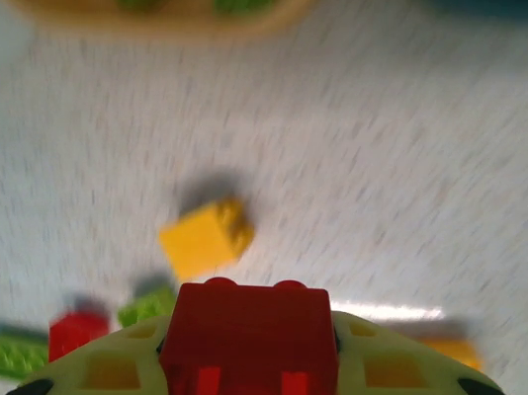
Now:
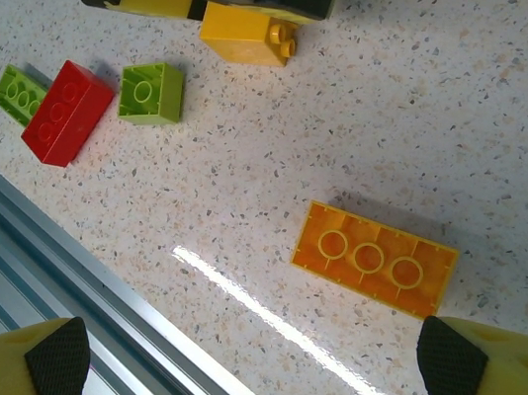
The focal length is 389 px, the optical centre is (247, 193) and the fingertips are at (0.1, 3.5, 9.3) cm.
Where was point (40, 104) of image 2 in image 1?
[41, 360]
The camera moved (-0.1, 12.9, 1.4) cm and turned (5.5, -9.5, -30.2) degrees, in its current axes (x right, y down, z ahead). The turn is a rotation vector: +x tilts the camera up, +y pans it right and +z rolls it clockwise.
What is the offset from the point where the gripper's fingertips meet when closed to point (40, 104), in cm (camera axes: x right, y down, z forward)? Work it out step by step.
In image 1: (41, 360)
Lens distortion: small
Corrected for the turn = (41, 360) rotated by (-5.5, 9.5, 30.2) degrees = (50, 282)
Disparity in y = 282 − 104 = 178 px
Pixels from centre = 282 − 193 = 89 px
Depth = (focal length × move down − pixels from centre × move ahead) / disparity = (389 × 12.9 − 89 × 1.4) / 178 = (5018.1 − 124.6) / 178 = 4893.5 / 178 = 27.5 cm
Right of the camera ≈ -14.9 cm
Down from the camera ≈ -6.4 cm
Offset = (right, down, depth) − fingertips = (-14.9, -6.4, 27.5) − (0.1, 3.5, 9.3) = (-15.0, -9.9, 18.2) cm
Would closing now pinch that exact spot? no
